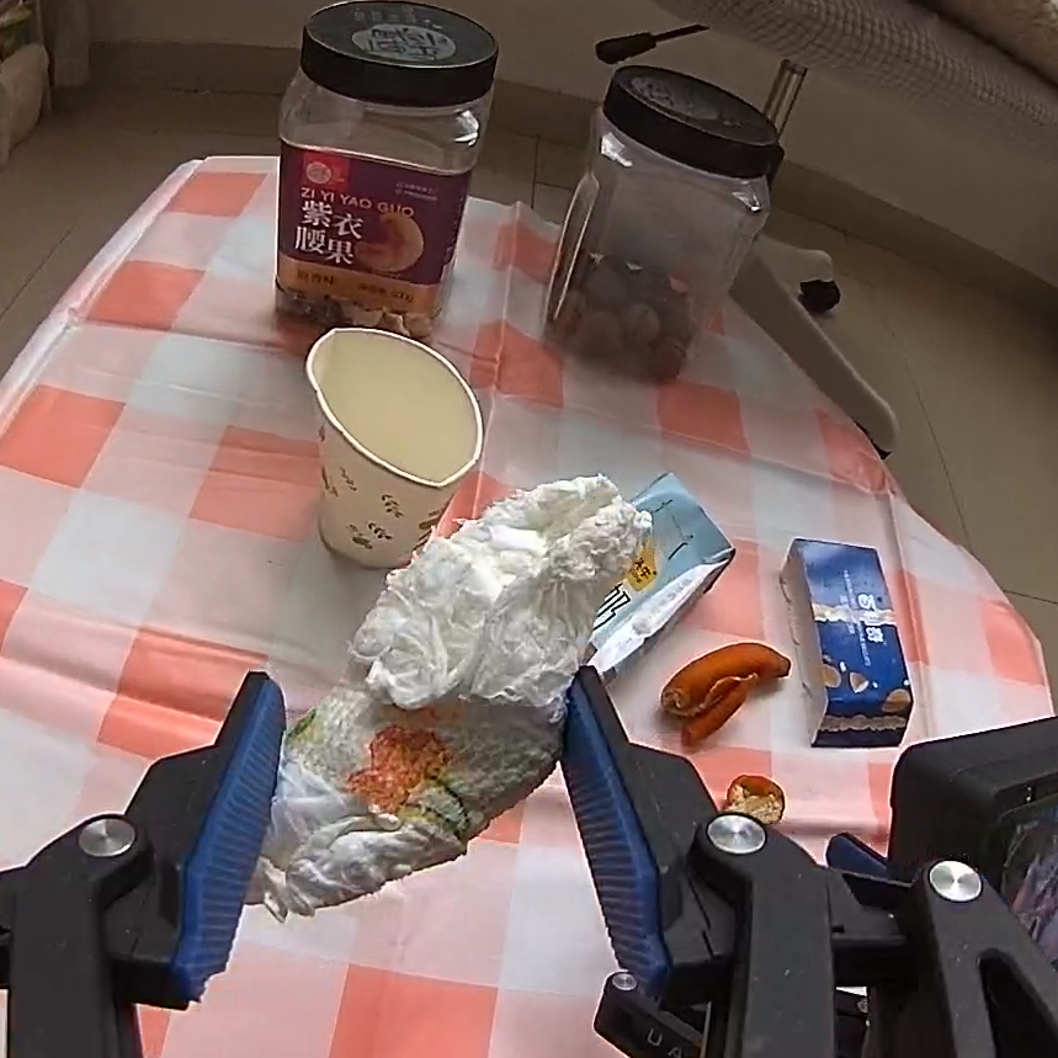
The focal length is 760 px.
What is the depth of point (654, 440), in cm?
40.2
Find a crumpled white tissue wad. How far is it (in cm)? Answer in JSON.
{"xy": [476, 665], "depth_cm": 10.9}
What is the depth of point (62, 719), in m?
0.271
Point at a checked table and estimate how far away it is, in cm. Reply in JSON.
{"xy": [94, 554], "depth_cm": 31.7}
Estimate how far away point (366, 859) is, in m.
0.106
